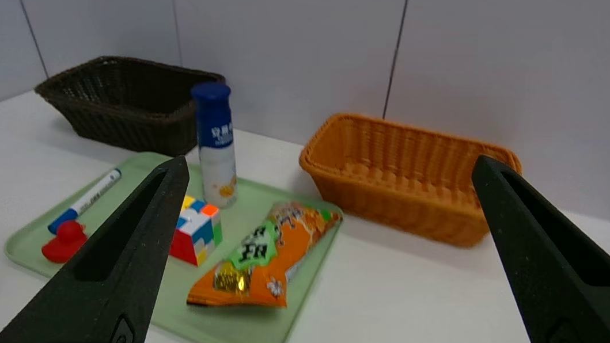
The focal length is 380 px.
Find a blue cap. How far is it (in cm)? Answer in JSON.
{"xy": [69, 214], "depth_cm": 47.0}
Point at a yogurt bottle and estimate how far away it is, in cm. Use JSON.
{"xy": [210, 92], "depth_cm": 44.5}
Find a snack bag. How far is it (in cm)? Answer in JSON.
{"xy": [249, 278], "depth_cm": 37.2}
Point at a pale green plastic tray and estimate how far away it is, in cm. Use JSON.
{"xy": [243, 331], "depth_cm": 38.9}
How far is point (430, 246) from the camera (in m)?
0.512
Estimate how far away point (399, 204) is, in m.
0.481
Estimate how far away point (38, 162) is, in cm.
61.6
